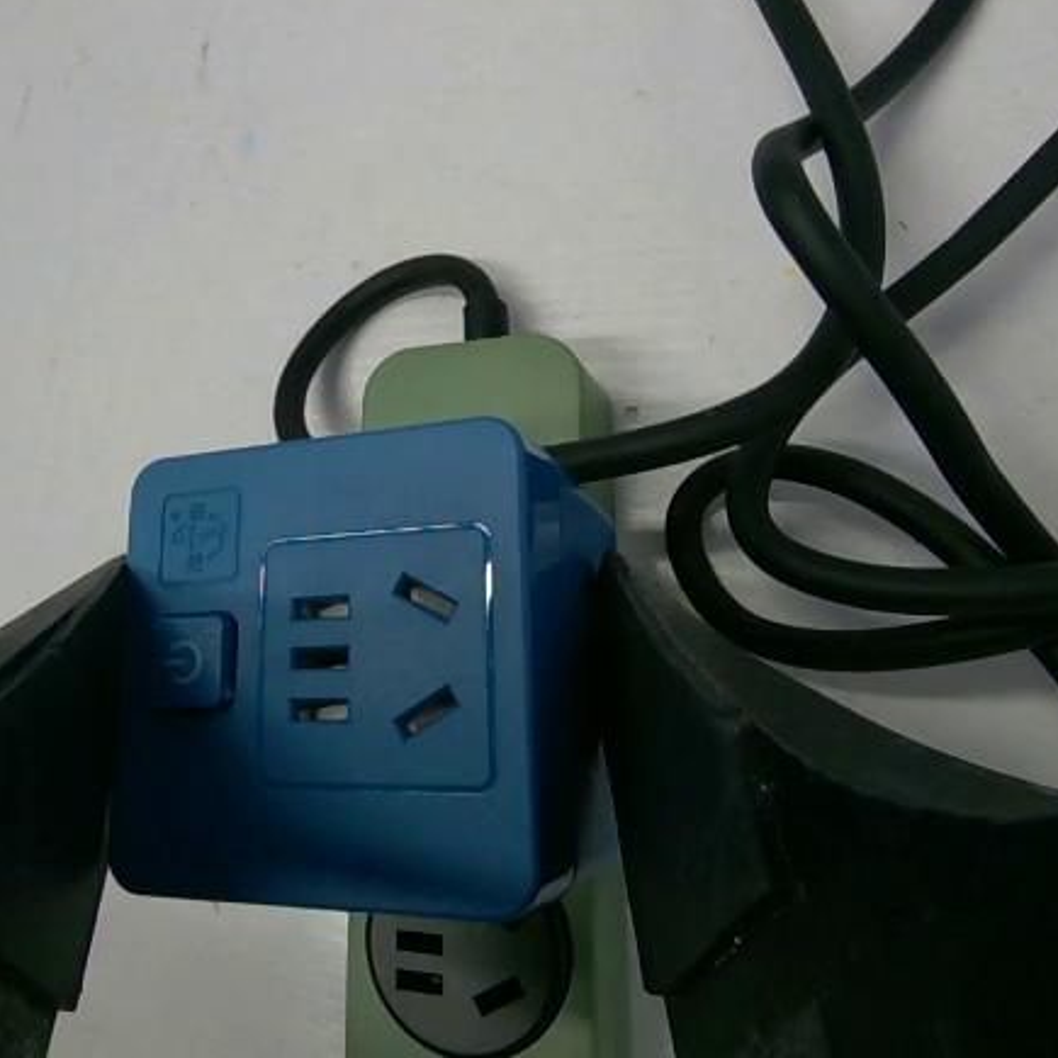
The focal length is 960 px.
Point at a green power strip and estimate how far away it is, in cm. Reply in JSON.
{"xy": [526, 383], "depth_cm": 16.8}
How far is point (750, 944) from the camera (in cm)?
8.2
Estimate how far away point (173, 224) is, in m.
0.227
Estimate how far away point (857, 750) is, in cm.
7.9
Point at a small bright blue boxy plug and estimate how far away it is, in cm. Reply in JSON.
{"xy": [361, 730], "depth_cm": 11.2}
